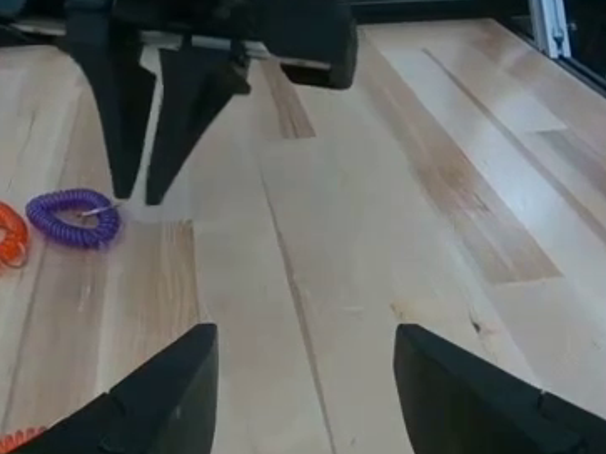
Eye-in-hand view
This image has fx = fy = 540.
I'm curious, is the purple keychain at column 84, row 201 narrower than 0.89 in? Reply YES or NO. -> NO
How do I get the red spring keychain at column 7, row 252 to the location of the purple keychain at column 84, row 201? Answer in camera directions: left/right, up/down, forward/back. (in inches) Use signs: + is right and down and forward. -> (1.1, -1.2, 1.3)
